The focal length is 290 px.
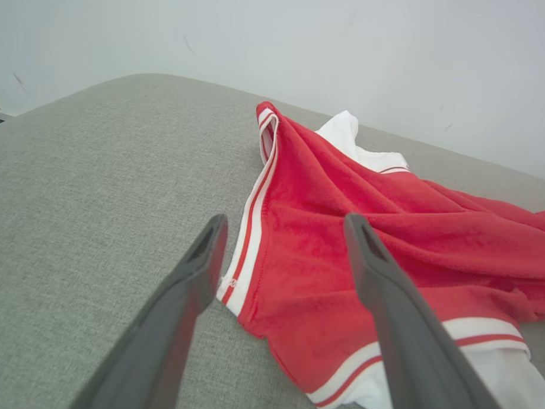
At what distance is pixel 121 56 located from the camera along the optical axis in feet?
2.156

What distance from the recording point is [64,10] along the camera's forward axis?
0.626 meters

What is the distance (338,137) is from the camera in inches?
12.81

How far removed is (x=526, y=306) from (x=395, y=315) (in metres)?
0.192

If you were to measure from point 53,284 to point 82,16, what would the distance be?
2.294 feet

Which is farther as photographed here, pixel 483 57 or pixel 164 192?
pixel 483 57

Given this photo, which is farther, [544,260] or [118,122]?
[118,122]

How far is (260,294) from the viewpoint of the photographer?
0.580ft

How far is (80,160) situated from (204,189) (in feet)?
0.374

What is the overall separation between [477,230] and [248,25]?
0.570 meters

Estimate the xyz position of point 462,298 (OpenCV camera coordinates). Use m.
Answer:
(0.121, 0.060, 0.173)

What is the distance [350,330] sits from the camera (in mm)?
153

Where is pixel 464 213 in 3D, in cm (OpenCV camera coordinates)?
(14.7, 0.7, 21.1)

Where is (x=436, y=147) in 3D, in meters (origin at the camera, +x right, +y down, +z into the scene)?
(0.261, -0.091, 0.444)

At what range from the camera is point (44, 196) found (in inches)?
8.67

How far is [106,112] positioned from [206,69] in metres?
0.365

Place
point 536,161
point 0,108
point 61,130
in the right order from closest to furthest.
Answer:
point 61,130 → point 536,161 → point 0,108

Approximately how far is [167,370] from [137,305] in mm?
127

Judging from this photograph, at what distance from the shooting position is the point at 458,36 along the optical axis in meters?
0.522

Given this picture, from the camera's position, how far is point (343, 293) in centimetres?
16.4

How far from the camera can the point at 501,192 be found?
351 millimetres

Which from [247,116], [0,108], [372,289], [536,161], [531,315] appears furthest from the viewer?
[0,108]

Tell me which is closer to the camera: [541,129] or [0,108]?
[541,129]
